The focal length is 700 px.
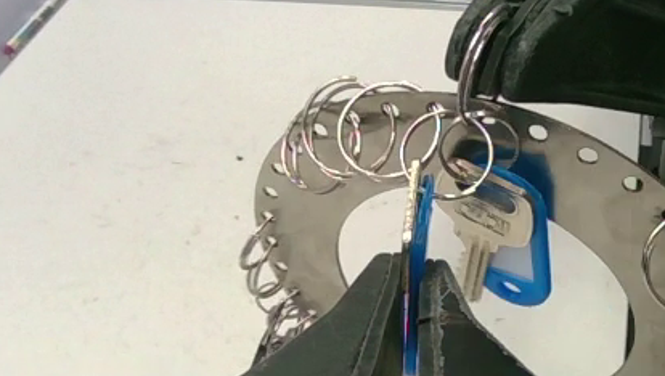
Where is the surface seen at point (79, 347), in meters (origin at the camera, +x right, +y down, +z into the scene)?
(-0.195, 0.126, 0.579)

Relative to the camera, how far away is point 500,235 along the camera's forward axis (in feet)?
0.505

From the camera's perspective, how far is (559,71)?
14.6 cm

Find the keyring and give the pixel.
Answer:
(469, 97)

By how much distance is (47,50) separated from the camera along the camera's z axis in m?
0.865

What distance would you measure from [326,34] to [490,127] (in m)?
0.657

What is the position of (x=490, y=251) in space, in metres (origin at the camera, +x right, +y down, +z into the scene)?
(0.037, 0.015, 0.157)

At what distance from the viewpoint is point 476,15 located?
5.71 inches

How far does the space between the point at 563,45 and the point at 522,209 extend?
0.036 meters

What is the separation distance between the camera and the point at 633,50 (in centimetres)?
16.5

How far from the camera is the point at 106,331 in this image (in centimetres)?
58.4

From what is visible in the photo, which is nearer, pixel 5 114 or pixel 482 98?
pixel 482 98

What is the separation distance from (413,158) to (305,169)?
1.24 inches

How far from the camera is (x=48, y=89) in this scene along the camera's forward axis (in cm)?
81.3

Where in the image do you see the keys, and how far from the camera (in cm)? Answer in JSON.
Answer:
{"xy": [487, 228], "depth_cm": 15.3}

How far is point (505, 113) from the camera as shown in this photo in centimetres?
14.3

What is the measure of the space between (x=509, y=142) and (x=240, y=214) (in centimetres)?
50.1

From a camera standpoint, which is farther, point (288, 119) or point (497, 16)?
point (288, 119)

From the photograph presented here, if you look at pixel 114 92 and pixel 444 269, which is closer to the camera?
pixel 444 269
